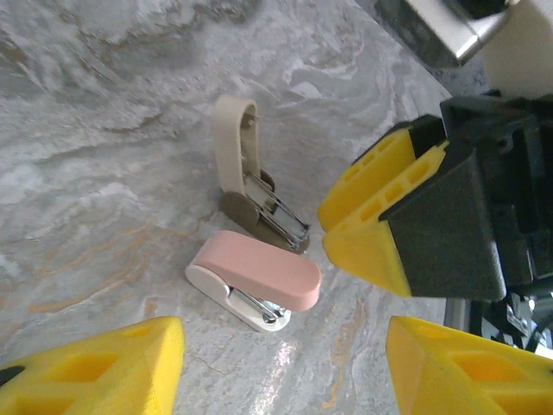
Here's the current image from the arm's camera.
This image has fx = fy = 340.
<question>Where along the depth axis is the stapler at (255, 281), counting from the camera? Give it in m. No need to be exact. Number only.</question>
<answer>0.16</answer>
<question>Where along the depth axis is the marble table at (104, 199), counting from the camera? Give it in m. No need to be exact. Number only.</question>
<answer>0.18</answer>
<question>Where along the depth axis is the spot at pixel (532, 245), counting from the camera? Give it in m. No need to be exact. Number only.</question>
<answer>0.13</answer>
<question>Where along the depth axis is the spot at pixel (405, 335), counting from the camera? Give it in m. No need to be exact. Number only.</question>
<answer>0.08</answer>
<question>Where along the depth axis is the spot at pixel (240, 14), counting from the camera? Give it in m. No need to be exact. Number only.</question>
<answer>0.31</answer>
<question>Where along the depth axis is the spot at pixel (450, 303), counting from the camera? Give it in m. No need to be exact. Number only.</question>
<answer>0.29</answer>
